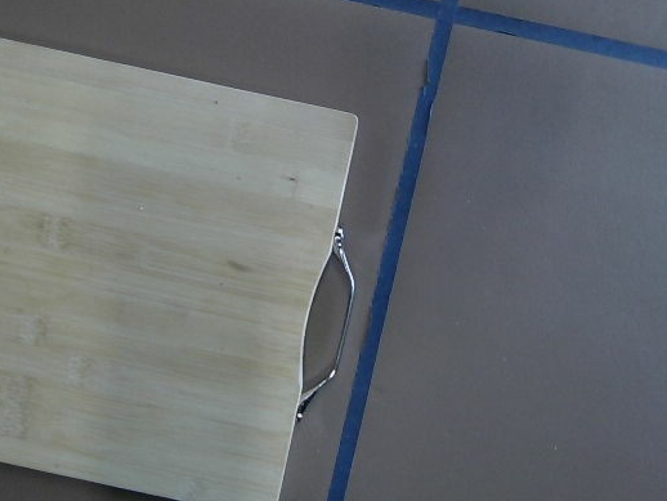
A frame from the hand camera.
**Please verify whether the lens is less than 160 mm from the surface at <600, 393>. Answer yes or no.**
No.

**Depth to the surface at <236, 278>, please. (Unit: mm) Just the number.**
349

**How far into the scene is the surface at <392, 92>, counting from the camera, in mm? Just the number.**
350

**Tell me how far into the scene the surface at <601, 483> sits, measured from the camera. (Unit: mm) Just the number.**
363

